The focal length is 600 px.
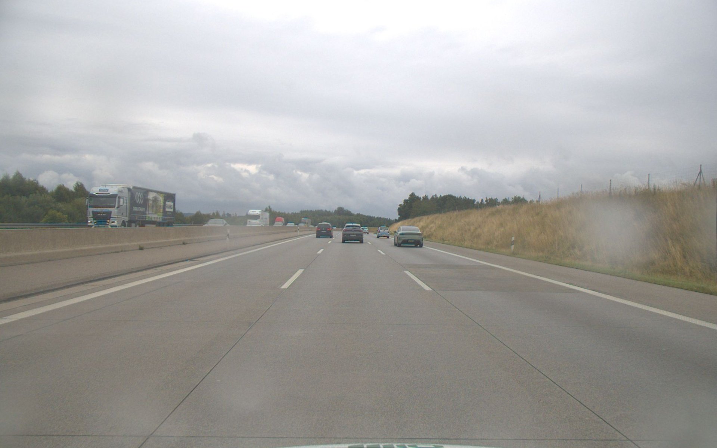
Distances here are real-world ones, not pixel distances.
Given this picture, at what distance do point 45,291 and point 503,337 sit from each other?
9.82 meters

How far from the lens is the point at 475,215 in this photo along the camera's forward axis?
2949 inches

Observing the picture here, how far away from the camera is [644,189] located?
34.3 meters

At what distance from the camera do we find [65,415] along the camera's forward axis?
15.7 ft

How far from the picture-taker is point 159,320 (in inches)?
368

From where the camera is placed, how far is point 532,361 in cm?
689

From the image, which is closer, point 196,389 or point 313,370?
point 196,389

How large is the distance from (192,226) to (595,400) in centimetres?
3087

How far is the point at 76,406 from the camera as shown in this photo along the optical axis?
4.95 meters

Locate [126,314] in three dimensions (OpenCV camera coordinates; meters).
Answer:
(-3.93, 1.47, 9.96)

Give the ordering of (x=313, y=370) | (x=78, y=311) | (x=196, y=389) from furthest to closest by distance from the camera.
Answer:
1. (x=78, y=311)
2. (x=313, y=370)
3. (x=196, y=389)

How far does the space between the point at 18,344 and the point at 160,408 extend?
373 cm

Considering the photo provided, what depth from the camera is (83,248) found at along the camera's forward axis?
19.7 metres

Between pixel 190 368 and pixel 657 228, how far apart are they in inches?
985

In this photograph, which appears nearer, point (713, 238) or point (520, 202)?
point (713, 238)

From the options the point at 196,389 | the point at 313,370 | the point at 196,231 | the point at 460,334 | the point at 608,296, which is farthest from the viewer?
the point at 196,231

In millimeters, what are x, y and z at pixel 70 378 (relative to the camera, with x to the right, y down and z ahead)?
(-2863, 1468, 5871)

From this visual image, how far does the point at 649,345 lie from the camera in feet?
26.1

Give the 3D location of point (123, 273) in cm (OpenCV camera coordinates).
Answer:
(-701, 146, 1754)

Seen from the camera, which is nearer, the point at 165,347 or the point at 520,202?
the point at 165,347

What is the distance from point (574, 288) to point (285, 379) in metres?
11.0

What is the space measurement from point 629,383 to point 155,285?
37.6ft

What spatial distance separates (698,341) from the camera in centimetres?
828
